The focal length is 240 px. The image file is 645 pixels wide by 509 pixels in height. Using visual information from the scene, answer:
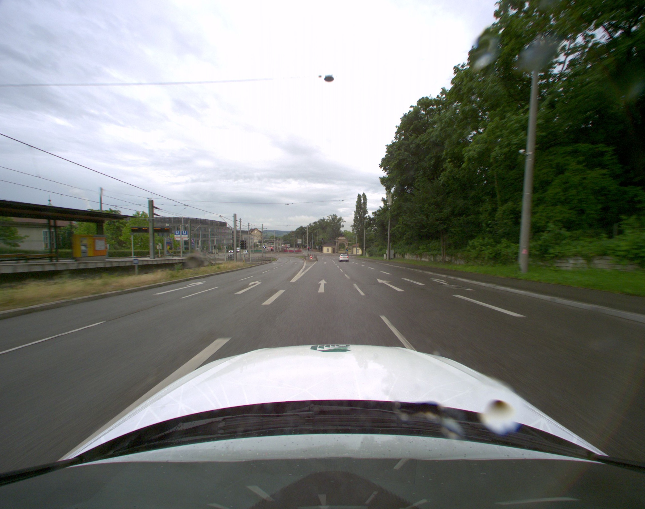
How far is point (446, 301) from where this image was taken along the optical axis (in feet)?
23.7

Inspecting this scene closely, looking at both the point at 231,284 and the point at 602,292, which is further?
the point at 231,284

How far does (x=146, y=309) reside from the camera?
6.87 m

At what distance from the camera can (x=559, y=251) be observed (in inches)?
482

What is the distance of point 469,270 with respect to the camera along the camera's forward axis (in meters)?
16.6

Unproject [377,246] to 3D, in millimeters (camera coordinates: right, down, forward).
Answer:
(13064, -1786, 62190)

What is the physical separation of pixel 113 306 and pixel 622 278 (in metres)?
16.1

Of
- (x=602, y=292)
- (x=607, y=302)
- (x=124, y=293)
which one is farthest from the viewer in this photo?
(x=124, y=293)

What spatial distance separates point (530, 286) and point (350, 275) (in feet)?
29.3

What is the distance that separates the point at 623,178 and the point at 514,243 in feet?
31.7

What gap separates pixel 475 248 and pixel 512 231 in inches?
101

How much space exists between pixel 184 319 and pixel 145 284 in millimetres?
7963

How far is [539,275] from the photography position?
36.3 ft

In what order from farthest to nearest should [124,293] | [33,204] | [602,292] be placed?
[33,204] → [124,293] → [602,292]

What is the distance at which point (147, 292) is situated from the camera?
10.1m

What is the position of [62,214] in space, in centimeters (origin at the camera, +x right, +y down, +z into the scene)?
(-1611, -231, 1470)

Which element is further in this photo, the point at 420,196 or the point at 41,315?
the point at 420,196

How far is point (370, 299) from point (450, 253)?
63.5ft

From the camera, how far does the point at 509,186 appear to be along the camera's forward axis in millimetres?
21678

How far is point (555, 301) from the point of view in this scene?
7148 millimetres

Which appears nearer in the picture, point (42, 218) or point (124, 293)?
point (124, 293)

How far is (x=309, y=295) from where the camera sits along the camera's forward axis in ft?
28.4

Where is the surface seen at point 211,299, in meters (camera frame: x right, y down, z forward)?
(-3.91, 1.55, 8.14)
